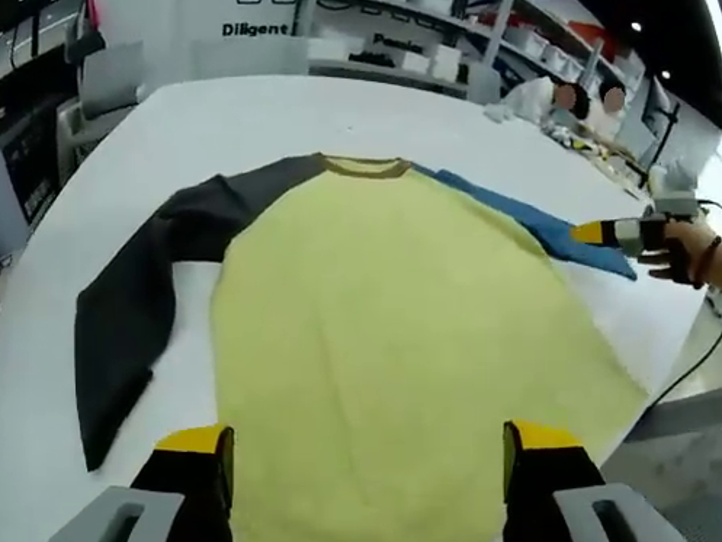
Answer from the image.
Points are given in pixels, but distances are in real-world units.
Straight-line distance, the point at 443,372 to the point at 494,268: 118 mm.
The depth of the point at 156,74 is 494 mm.
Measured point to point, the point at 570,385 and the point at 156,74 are 904 mm apart.
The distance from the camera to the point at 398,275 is 215 mm.
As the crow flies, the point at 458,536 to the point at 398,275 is 171 mm.
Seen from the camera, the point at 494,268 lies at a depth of 247 mm.
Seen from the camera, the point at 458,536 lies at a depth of 107 mm.
